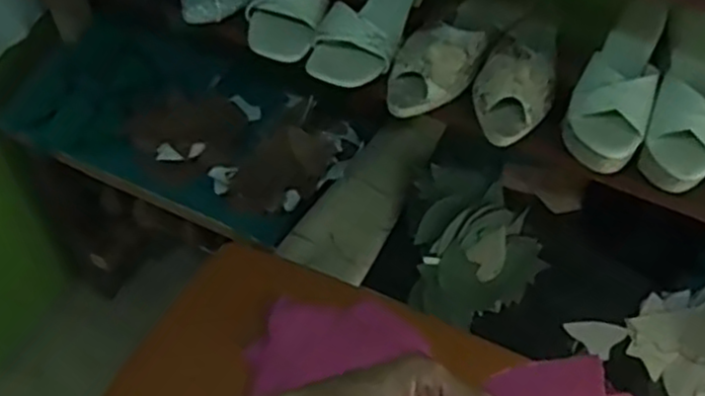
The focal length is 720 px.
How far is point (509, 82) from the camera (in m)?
0.811
